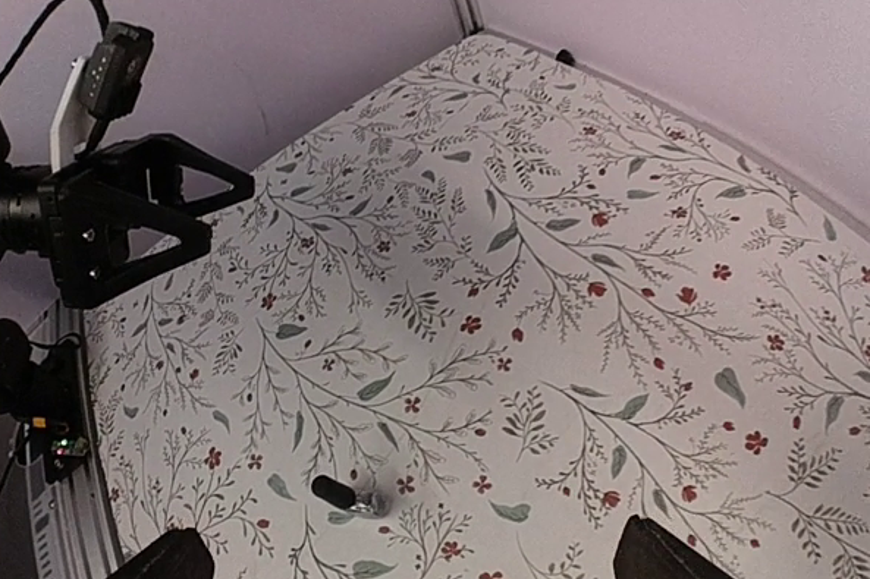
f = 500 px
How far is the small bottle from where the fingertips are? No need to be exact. 0.21 meters
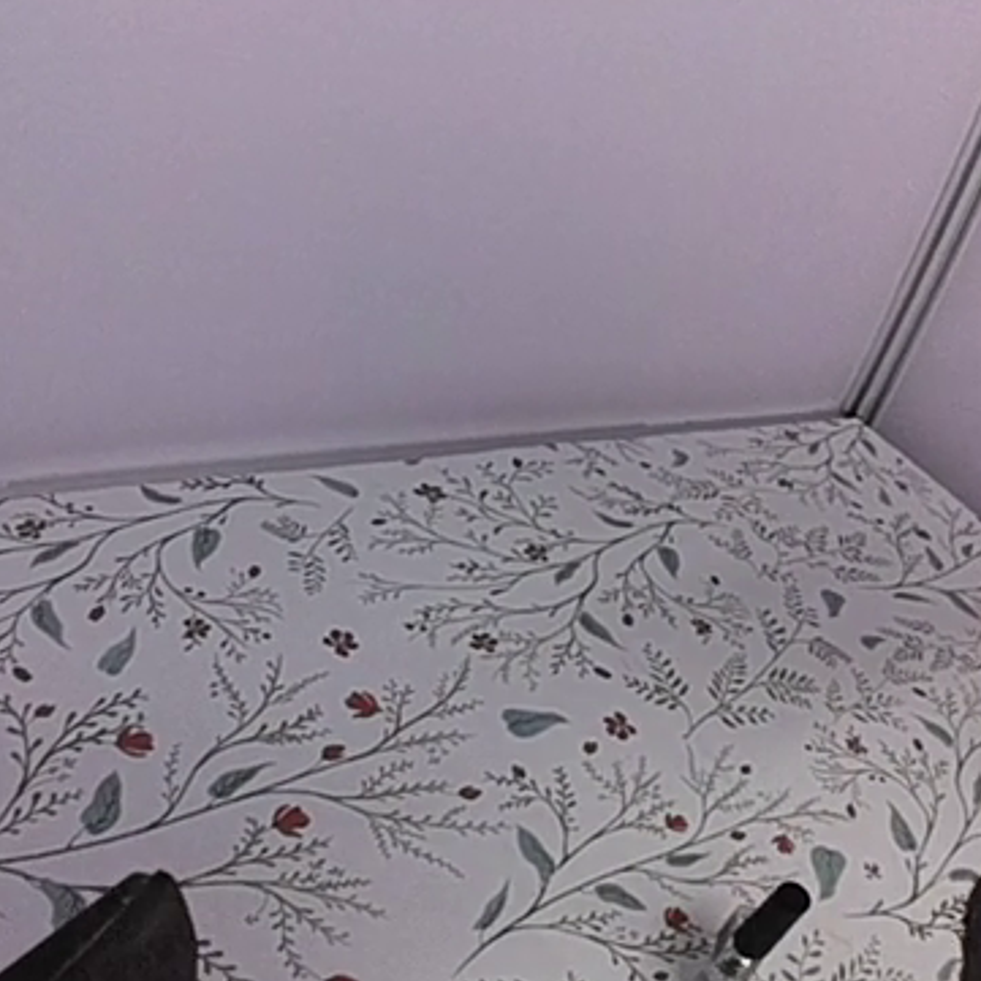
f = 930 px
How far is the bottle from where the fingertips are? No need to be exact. 0.26 meters
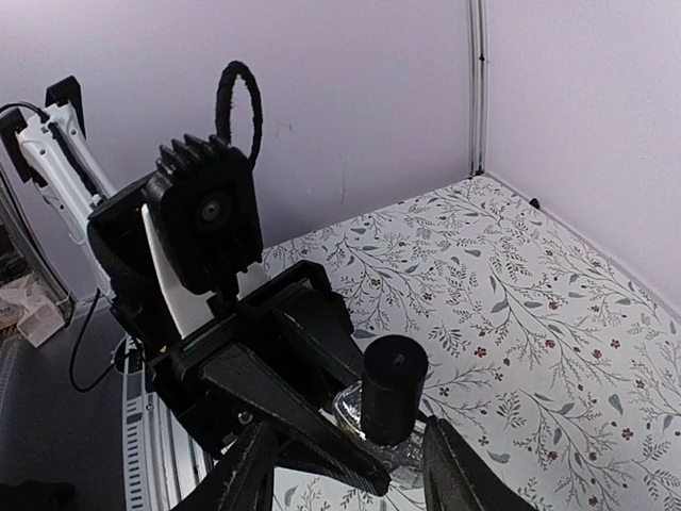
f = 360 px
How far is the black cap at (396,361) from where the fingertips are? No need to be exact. 0.04 meters
